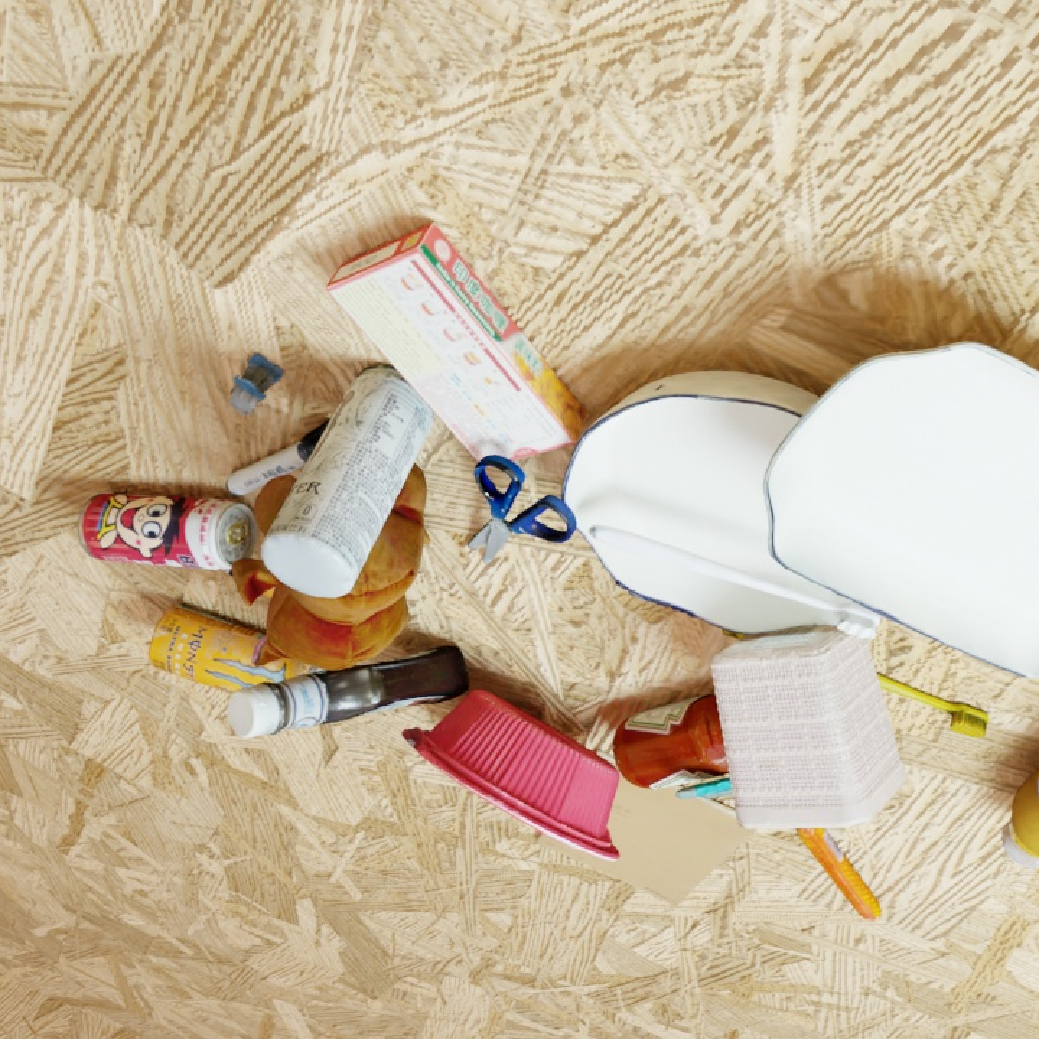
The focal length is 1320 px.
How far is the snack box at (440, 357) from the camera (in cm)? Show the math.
Opposite edges: (370, 249), (542, 454)
Actual span ~ 15.6 cm
Span in the image = sqrt((542 - 370)**2 + (454 - 249)**2) = 268 px
Distance from the camera = focal length * actual span / span in the image = 1320 * 15.6 / 268 = 76.8 cm
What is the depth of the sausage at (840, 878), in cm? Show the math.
Opposite edges: (808, 828), (878, 918)
Actual span ~ 9.5 cm
Span in the image = sqrt((878 - 808)**2 + (918 - 828)**2) = 114 px
Distance from the camera = focal length * actual span / span in the image = 1320 * 9.5 / 114 = 110.0 cm
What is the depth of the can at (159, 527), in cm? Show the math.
Opposite edges: (80, 525), (257, 537)
Actual span ~ 13.5 cm
Span in the image = sqrt((257 - 80)**2 + (537 - 525)**2) = 177 px
Distance from the camera = focal length * actual span / span in the image = 1320 * 13.5 / 177 = 100.7 cm
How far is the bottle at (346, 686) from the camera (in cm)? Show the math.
Opposite edges: (227, 718), (467, 668)
Actual span ~ 18.4 cm
Span in the image = sqrt((467 - 227)**2 + (718 - 668)**2) = 245 px
Distance from the camera = focal length * actual span / span in the image = 1320 * 18.4 / 245 = 99.1 cm
